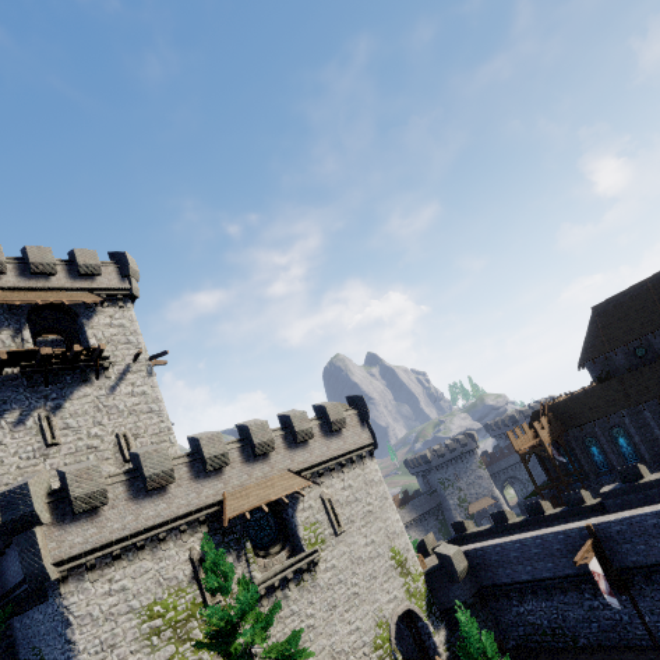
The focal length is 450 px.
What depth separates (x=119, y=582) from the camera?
735 inches

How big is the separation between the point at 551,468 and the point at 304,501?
120ft

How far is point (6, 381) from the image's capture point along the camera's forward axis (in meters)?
25.2

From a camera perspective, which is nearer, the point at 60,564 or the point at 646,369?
the point at 60,564

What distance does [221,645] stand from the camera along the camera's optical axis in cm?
1663

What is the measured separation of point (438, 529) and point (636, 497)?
182 feet

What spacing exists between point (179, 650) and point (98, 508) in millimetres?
7070

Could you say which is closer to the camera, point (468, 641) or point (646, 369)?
point (468, 641)

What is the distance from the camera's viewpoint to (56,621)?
17217 millimetres

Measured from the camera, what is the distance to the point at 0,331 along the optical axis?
26.3 meters

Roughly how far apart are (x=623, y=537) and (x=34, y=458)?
105ft

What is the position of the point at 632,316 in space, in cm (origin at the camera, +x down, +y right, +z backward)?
(-132, 3272, -4653)

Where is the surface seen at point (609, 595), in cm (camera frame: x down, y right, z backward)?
(1370, 1439, -2106)

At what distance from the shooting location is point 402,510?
73184 mm

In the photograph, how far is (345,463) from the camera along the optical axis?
28688 mm

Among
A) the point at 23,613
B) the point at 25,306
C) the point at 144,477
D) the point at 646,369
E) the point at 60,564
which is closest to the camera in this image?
the point at 60,564

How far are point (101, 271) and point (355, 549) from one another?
24371 millimetres

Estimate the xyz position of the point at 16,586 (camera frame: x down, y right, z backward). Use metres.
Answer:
(11.48, -13.85, -19.72)

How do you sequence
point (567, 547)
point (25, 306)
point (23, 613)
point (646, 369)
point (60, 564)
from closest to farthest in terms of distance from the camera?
point (60, 564)
point (23, 613)
point (567, 547)
point (25, 306)
point (646, 369)

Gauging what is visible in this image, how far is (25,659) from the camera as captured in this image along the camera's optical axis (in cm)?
2194

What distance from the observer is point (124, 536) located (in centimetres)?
1930

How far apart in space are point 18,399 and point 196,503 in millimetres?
11706

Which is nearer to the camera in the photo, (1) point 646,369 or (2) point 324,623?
(2) point 324,623
